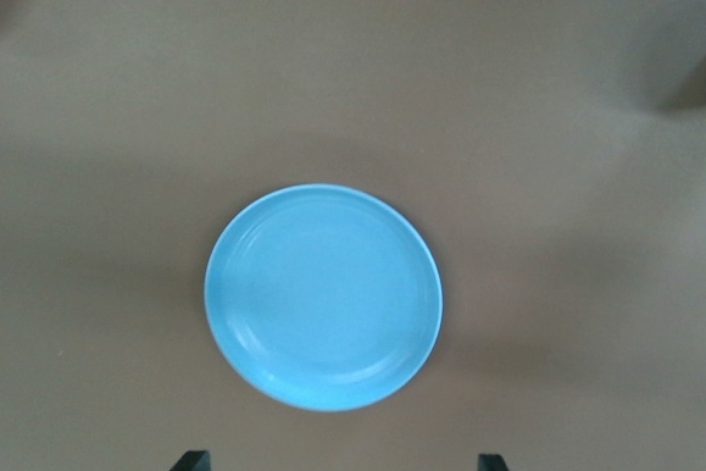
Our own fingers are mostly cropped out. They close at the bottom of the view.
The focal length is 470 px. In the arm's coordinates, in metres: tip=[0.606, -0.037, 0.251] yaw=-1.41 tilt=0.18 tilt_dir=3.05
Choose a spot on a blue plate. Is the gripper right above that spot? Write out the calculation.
Blue plate: at (323, 287)
Where the gripper would land: (377, 279)
Gap right in the image ≈ -0.047 m
Gap up in the image ≈ -0.008 m
Image right, in the arm's axes = (cos(yaw), sin(yaw)) = (cos(-1.41), sin(-1.41)) = (0.160, -0.987)
Image up, in the arm's axes = (-sin(yaw), cos(yaw)) = (0.987, 0.160)
Move = gap right · image right + gap up · image up = -0.047 · (0.160, -0.987) + (-0.008) · (0.987, 0.160) = (-0.015, 0.045) m
Goal = tip + move = (0.606, -0.037) + (-0.015, 0.045) = (0.591, 0.008) m
Distance to move = √((-0.015)² + 0.045²) = 0.047 m
Lined up (within 0.02 m)? 0.047 ≥ 0.02, so no
